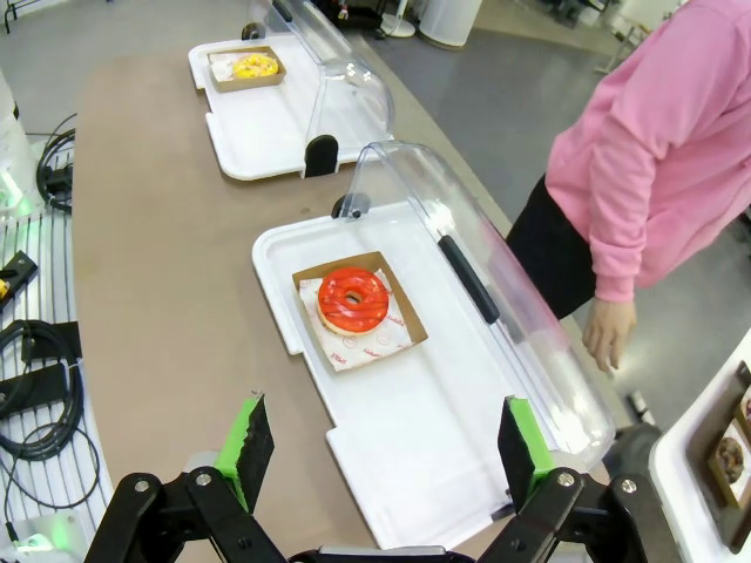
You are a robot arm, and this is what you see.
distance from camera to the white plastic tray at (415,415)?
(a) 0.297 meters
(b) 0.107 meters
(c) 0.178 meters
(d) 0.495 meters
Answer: (d)
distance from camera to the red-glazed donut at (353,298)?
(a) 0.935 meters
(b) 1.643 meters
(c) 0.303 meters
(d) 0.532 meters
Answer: (d)
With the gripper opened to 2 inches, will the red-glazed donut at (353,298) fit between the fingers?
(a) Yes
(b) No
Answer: (b)
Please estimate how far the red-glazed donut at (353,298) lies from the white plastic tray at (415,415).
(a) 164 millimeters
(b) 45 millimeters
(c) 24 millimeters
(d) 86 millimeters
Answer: (a)
